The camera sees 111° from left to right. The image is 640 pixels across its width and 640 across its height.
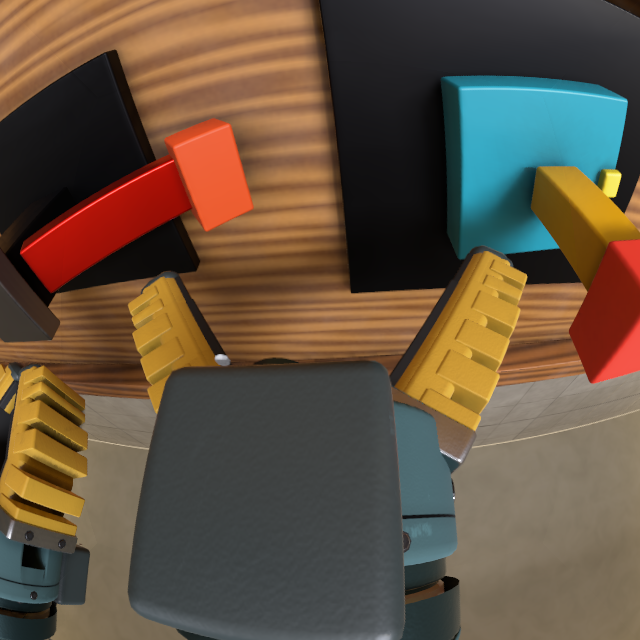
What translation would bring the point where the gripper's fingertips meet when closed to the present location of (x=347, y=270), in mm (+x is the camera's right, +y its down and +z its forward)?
(22, -26, 138)

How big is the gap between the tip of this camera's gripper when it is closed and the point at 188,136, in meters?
0.111

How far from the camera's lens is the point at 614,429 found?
9.784ft

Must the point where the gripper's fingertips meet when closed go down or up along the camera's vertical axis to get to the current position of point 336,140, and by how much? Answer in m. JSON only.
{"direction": "up", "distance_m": 0.089}

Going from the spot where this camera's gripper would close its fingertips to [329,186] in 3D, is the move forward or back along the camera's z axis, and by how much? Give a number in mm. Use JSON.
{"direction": "forward", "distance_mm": 78}

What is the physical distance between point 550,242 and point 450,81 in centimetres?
12.3

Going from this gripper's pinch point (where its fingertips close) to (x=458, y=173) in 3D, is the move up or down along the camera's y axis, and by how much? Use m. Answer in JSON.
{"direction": "up", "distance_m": 0.064}

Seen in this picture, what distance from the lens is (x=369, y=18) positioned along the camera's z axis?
4.43 inches

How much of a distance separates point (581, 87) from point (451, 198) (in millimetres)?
110

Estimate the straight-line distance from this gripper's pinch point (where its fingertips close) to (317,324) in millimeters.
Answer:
195

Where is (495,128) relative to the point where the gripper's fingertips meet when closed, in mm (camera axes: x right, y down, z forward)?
(86, -80, -2)

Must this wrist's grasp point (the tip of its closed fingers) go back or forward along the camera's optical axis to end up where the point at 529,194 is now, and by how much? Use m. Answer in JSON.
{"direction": "forward", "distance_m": 0.024}

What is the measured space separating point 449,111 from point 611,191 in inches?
4.49

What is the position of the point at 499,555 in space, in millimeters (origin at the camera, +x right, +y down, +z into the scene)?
(1884, 2472, 2480)

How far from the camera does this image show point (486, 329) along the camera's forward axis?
8.6 cm

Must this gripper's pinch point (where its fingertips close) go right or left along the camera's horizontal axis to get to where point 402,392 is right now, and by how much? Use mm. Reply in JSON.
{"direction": "right", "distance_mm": 19}

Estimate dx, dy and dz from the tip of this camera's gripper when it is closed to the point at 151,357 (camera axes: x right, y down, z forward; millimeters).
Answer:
(-54, 26, -36)

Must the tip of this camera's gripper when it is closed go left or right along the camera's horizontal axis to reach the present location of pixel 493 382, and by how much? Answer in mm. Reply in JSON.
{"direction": "right", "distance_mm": 44}

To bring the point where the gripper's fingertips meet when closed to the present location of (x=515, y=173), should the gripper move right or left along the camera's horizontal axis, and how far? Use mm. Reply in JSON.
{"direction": "right", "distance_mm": 105}

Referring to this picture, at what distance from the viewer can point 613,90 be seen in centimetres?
11.1
